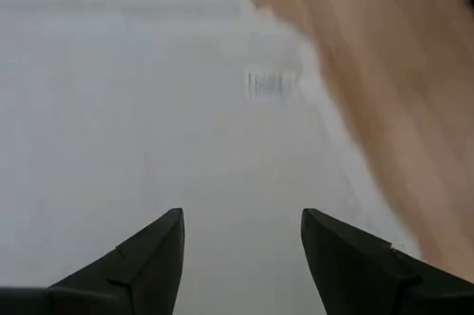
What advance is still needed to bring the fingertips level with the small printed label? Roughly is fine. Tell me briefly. Approximately 0.12 metres.
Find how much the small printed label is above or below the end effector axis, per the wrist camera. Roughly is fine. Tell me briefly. Looks like 0.04 metres up.
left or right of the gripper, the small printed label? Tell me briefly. Right, I think.
